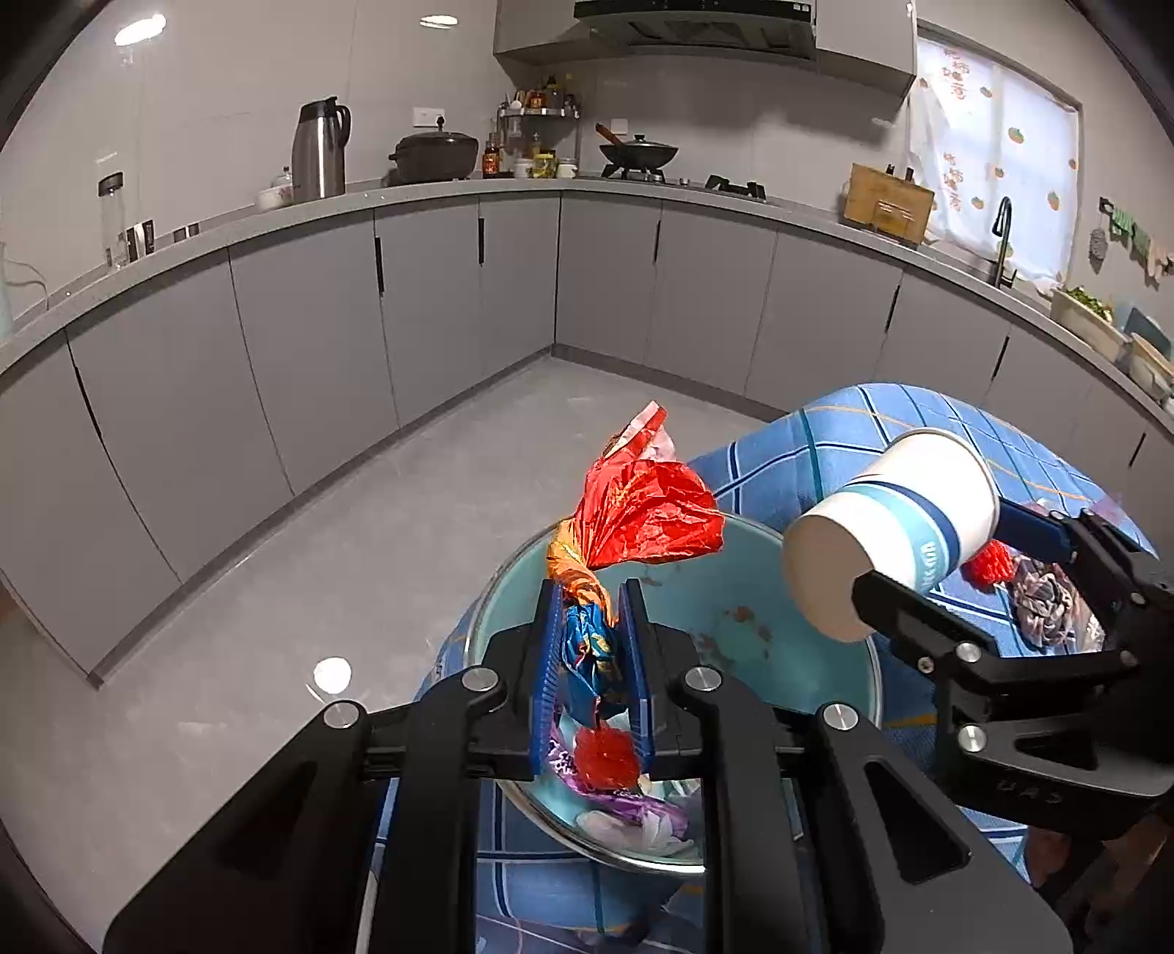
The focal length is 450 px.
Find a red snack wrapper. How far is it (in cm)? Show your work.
Location: (646, 508)
Edges: (587, 474), (675, 559)
Size in the image = √((675 − 587)² + (559 − 474)²) = 122 px
Real size ≈ 5.1 cm
Depth = focal length × real size ÷ size in the image = 450 × 5.1 ÷ 122 = 18.8 cm
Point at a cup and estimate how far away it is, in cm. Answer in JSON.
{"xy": [919, 511], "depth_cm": 12.7}
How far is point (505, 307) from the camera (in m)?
1.49
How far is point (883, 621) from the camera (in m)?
0.11
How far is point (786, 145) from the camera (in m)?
1.38
